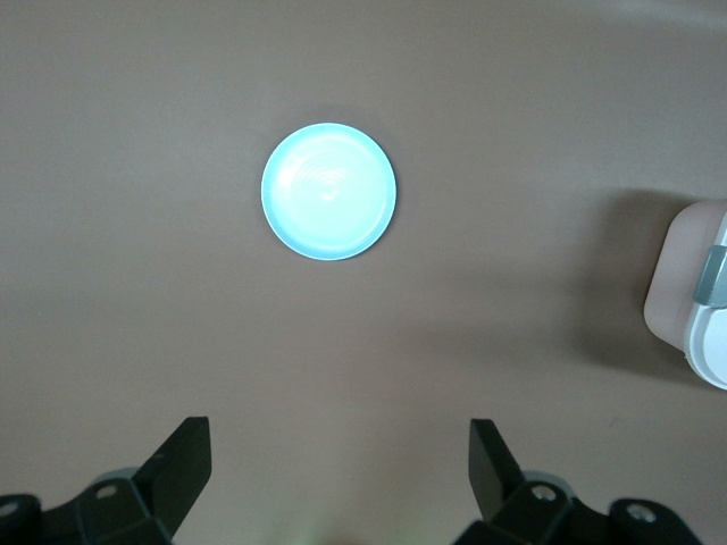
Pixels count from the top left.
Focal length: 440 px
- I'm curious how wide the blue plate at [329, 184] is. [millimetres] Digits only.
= 184
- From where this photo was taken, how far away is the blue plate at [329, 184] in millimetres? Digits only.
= 610
